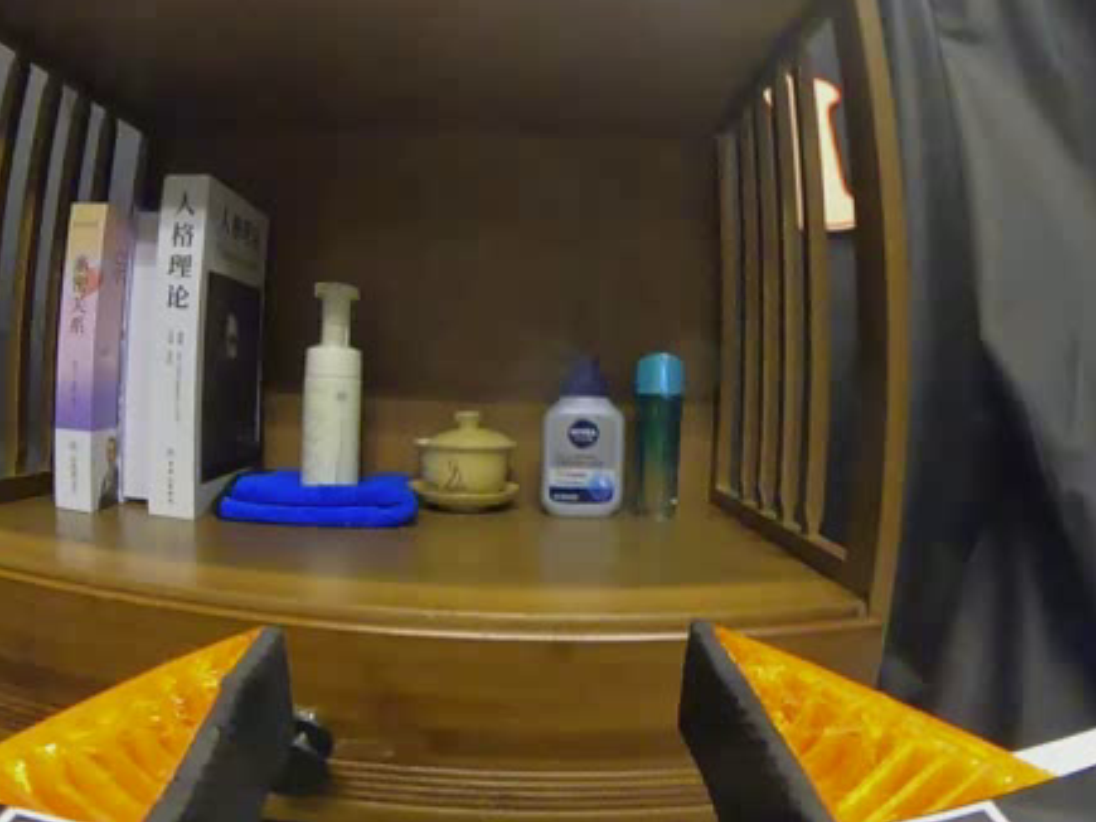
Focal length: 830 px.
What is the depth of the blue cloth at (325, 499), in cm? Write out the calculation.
True size ~ 13.7 cm
Edges: (220, 497), (414, 501)
Size in pixels = sqrt((414 - 220)**2 + (501 - 497)**2) = 194 px
Distance = focal length * true size / size in pixels = 830 * 13.7 / 194 = 58.6 cm
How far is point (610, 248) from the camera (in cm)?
72.9
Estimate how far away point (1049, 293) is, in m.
0.958
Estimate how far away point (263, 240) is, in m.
0.697
